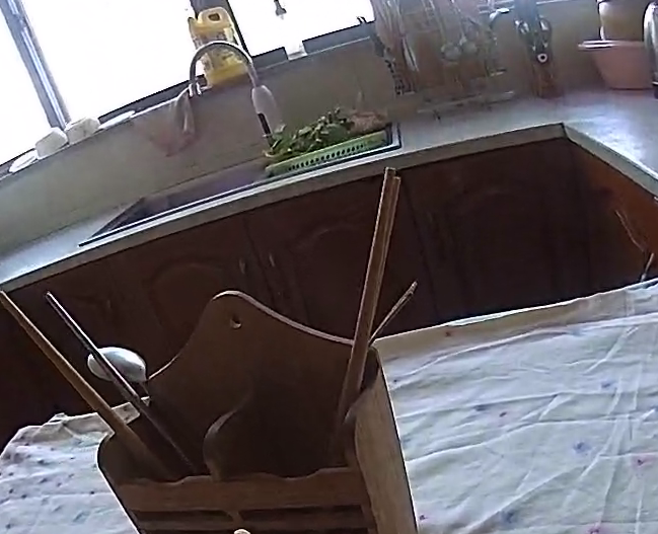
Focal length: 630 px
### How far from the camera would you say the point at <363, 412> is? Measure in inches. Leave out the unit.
11.0

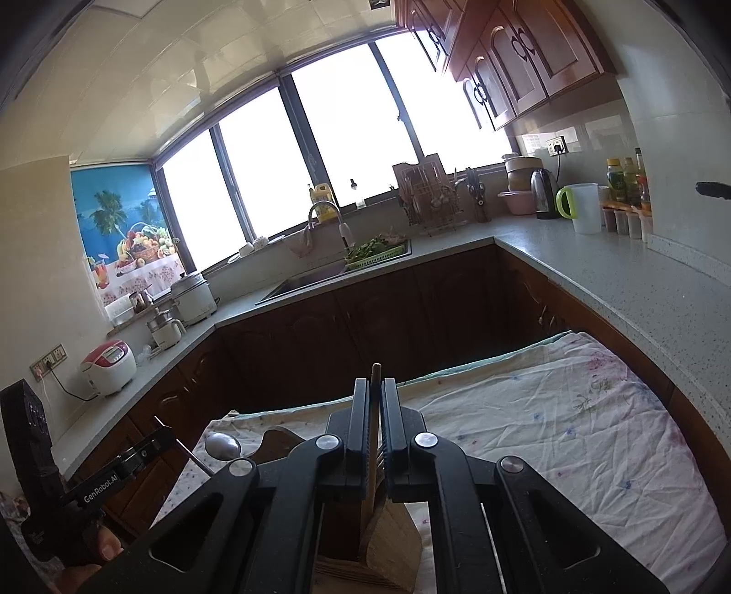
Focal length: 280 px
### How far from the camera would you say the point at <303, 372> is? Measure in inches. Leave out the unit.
54.7

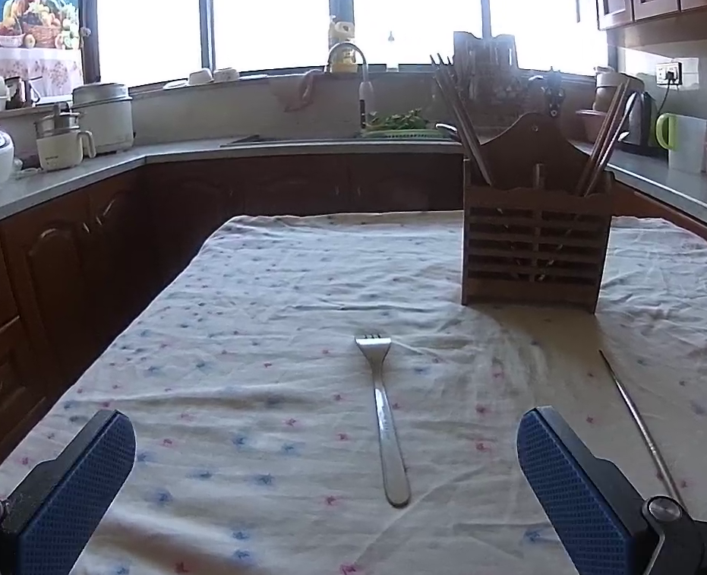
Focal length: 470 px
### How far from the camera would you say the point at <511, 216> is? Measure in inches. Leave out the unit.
16.2

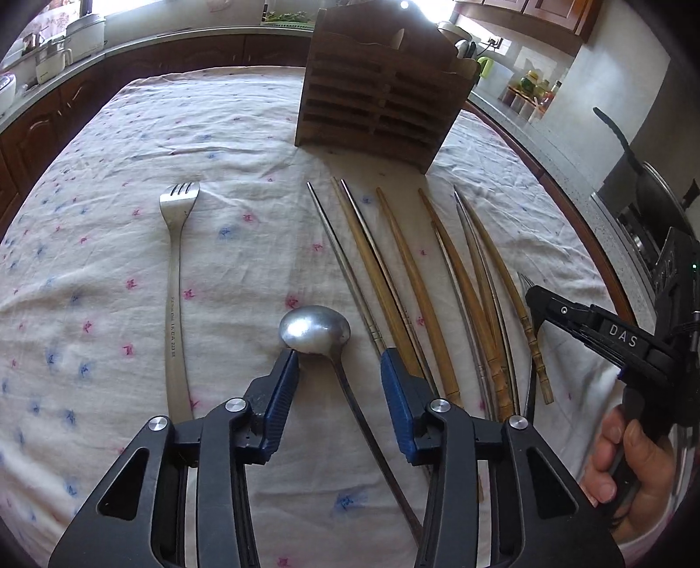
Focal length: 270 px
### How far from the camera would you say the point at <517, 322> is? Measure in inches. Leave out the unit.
7.0

